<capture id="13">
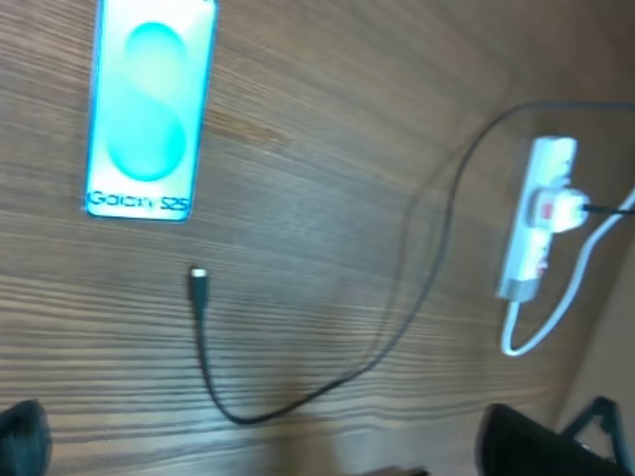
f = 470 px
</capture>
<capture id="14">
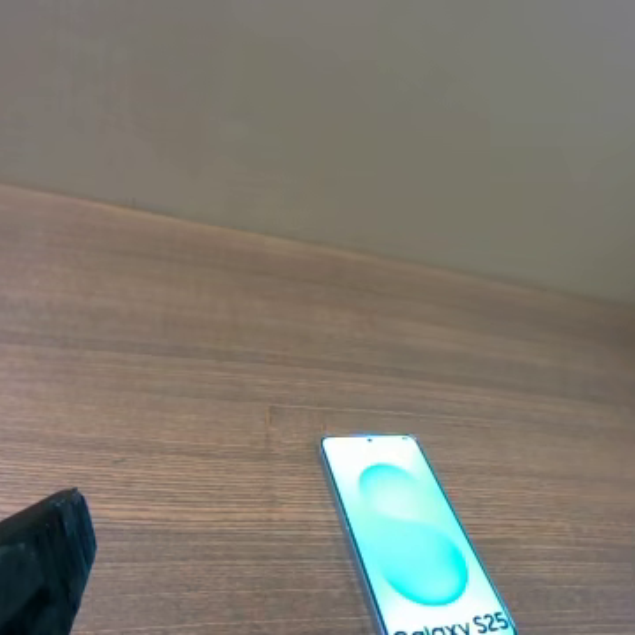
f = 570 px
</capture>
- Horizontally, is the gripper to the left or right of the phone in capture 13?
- Right.
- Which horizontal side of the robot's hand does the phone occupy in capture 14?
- Right.
